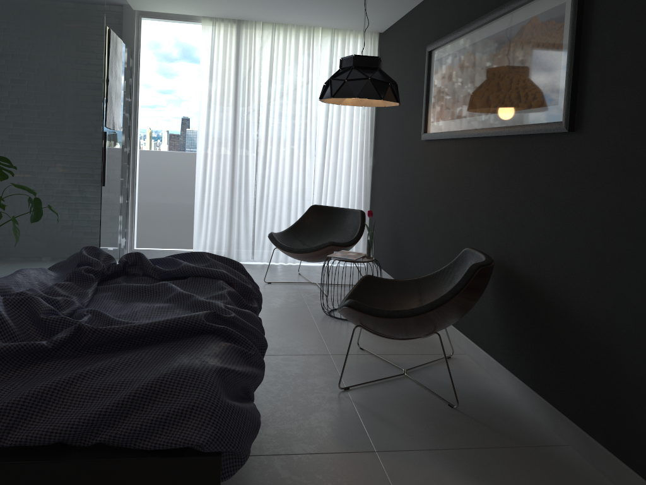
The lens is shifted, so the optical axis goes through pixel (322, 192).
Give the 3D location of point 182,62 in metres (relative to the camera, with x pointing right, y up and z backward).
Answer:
(-1.45, 1.34, -5.71)

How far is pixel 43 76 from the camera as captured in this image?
14.3ft

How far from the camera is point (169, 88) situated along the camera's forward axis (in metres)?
5.71

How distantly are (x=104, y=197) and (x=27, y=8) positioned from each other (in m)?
1.57

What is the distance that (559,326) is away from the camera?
2500 millimetres

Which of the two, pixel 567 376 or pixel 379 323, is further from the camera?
pixel 379 323

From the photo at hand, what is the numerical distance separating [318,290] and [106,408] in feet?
11.1

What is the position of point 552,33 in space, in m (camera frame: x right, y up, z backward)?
(1.09, 0.75, -2.64)

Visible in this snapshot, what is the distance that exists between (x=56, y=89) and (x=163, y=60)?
1488 millimetres

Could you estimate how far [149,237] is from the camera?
5.79 m

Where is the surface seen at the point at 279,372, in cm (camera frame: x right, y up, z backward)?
(-23, -97, -300)

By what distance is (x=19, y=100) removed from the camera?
4.34 m

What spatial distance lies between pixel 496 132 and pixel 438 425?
61.8 inches

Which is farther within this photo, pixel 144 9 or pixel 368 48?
pixel 368 48

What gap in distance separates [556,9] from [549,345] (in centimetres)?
156

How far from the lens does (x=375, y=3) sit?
15.5 ft

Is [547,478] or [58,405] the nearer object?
[58,405]

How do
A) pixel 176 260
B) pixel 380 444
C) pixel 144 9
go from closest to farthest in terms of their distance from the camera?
pixel 380 444
pixel 176 260
pixel 144 9

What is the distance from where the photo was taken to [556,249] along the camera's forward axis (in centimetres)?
255

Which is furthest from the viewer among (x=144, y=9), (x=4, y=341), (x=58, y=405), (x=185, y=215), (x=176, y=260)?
(x=185, y=215)

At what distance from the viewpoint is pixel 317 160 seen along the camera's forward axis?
5.89 m

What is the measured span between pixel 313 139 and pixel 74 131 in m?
2.37

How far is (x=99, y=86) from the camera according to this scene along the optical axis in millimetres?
4422
